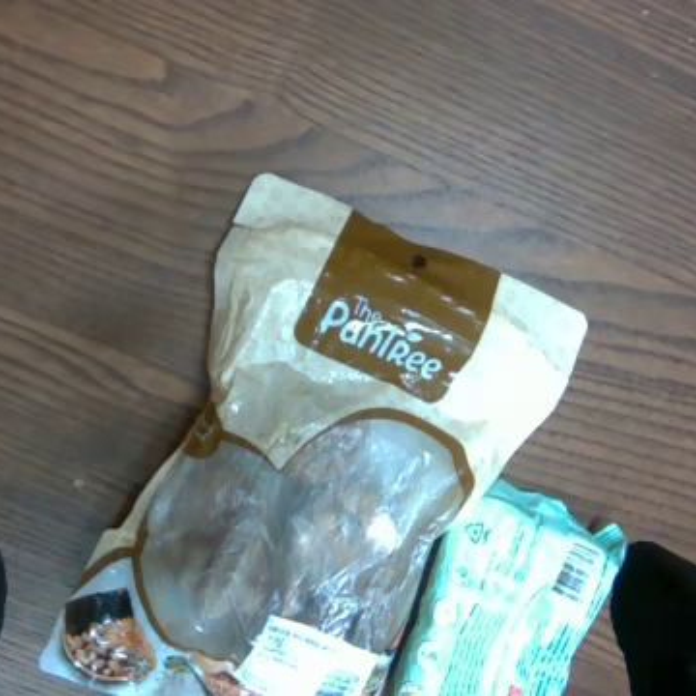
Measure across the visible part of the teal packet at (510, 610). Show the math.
True size ≈ 7.1 cm
Endpoints: (429, 580), (583, 638)
Size in pixels = sqrt((583 - 429)^2 + (638 - 580)^2) = 165 px
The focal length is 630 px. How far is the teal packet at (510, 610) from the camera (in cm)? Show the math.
Depth = focal length * true size / size in pixels = 630 * 7.1 / 165 = 27.1 cm
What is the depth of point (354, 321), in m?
0.25
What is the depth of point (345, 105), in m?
0.27
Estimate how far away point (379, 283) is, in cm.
25.1
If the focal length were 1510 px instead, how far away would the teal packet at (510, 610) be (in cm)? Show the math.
Depth = focal length * true size / size in pixels = 1510 * 7.1 / 165 = 65.0 cm
